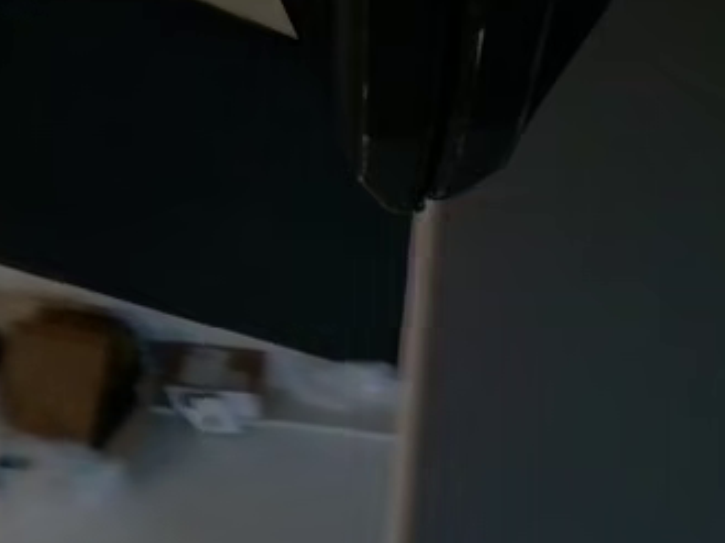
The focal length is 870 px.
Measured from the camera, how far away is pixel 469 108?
0.081m

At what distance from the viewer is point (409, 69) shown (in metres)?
0.076

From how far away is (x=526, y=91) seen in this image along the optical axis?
3.22 inches

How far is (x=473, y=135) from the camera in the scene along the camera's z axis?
0.086 meters

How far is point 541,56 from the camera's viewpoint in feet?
0.256
